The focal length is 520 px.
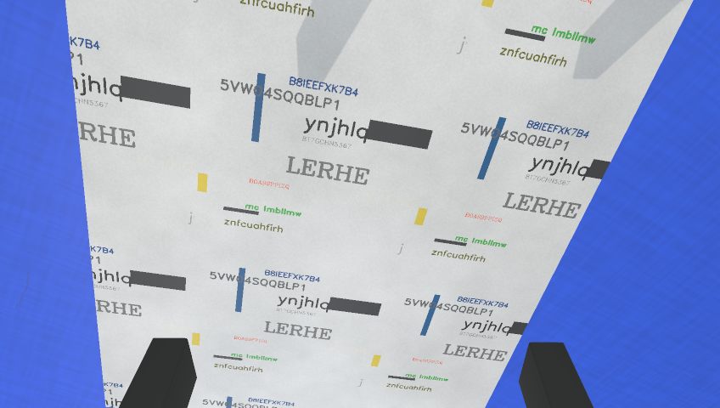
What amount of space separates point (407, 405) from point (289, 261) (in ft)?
0.39

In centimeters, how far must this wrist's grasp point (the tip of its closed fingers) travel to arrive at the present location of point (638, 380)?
22.4

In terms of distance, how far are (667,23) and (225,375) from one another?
256mm

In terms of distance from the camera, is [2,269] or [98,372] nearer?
[2,269]

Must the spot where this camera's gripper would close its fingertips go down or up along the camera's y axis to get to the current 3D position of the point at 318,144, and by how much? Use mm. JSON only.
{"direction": "up", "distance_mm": 64}

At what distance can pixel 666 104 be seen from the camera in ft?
0.66

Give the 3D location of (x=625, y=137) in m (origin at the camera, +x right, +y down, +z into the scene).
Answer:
(0.105, -0.026, 0.208)

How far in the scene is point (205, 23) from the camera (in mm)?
181

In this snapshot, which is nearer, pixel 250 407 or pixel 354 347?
pixel 354 347

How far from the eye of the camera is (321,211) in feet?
0.73

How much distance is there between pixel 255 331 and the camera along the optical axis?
262 millimetres

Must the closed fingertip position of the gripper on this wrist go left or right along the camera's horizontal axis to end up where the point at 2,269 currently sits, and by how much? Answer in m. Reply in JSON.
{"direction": "left", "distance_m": 0.162}

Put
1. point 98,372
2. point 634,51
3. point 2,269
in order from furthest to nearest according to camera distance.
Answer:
point 98,372 > point 2,269 > point 634,51

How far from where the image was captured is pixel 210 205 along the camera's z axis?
0.22 metres

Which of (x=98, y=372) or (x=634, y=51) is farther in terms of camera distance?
(x=98, y=372)

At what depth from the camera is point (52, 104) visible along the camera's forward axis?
196mm

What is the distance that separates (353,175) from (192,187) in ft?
0.22

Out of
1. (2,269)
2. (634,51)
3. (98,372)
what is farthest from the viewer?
(98,372)

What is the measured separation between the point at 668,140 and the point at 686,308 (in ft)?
0.33

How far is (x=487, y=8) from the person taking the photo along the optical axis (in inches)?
7.10

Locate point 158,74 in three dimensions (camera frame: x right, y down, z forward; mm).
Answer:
(-73, -47, 191)

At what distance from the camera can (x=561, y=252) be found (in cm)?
23.9

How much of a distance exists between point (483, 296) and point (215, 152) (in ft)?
0.46

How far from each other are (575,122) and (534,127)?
0.02 metres

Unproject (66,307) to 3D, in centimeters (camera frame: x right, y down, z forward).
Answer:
(-14.1, 5.0, 25.2)

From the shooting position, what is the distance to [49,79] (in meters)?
0.19

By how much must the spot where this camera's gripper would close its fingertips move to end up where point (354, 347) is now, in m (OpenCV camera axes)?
(-0.002, 0.033, 0.134)
